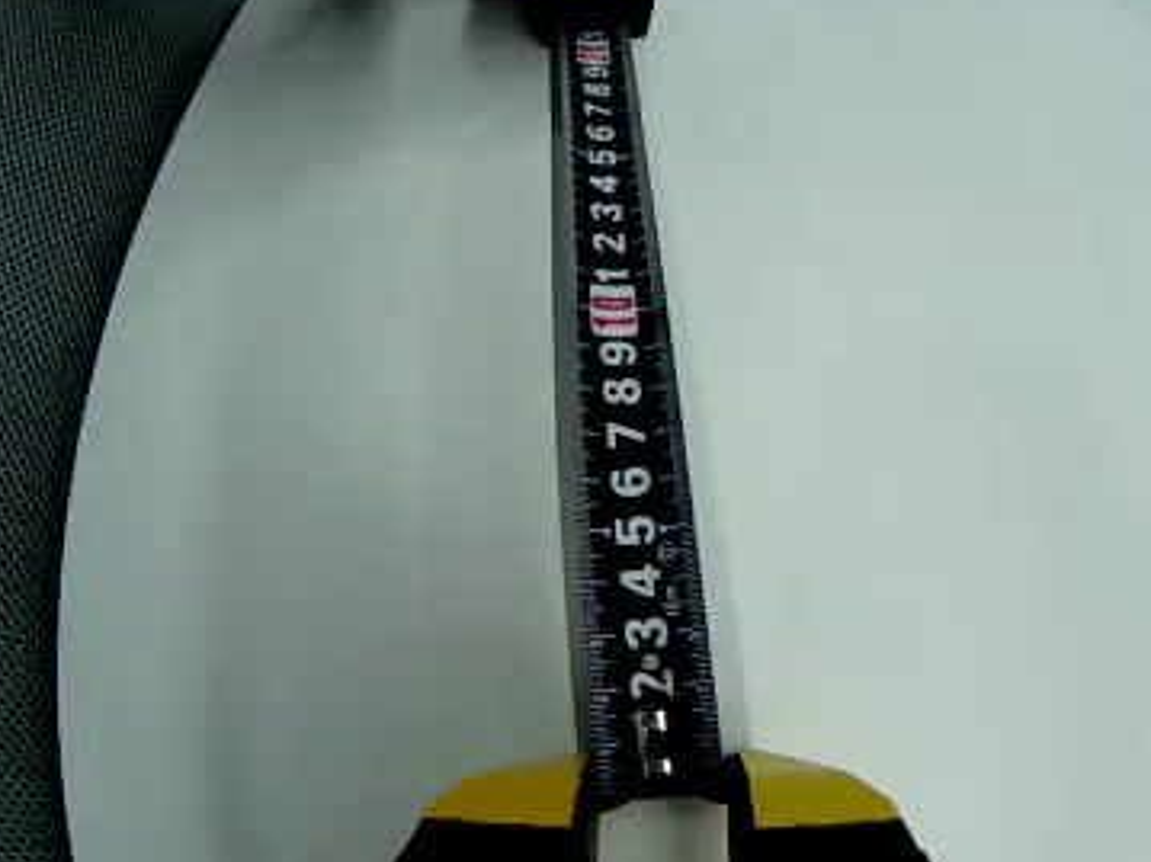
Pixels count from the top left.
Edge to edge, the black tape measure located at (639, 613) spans 1.0 inches.
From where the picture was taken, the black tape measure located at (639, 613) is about 4.8 inches away.
